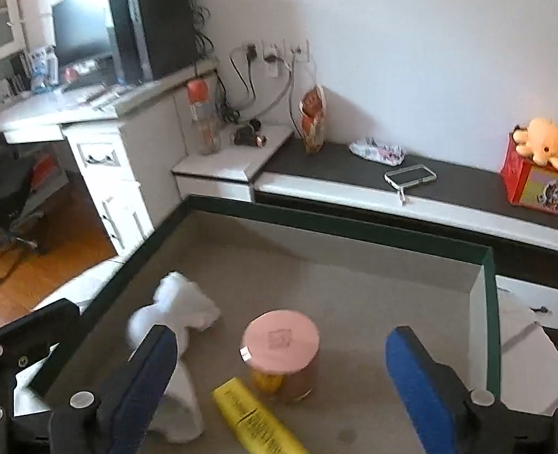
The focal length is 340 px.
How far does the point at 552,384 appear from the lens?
0.589ft

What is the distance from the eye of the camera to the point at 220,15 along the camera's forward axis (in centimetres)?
106.9

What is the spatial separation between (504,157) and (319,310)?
108.5cm

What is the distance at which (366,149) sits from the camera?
1125 millimetres

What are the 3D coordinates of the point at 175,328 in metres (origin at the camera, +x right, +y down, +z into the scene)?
(-0.073, 0.071, 0.225)

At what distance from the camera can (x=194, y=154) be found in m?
1.156

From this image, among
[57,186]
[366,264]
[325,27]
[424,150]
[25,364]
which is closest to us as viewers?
[25,364]

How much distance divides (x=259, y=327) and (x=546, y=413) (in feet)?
0.733

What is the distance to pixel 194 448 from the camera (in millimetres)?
182

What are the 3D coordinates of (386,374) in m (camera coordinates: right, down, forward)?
(0.076, 0.104, 0.217)

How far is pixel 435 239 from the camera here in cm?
24.9

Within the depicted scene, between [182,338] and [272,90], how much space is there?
1.115 m

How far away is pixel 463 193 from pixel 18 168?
205.2 centimetres

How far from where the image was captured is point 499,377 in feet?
0.487

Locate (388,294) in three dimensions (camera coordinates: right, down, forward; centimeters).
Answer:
(9.3, 5.6, 27.4)

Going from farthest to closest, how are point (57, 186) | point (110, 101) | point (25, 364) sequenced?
point (57, 186)
point (110, 101)
point (25, 364)

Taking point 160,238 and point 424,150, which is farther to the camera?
point 424,150

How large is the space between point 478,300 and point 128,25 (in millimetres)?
1129

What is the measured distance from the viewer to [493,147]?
3.235ft

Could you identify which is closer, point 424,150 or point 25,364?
point 25,364

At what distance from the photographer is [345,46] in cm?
99.8

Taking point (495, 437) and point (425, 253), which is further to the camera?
point (425, 253)

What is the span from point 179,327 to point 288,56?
3.595 feet
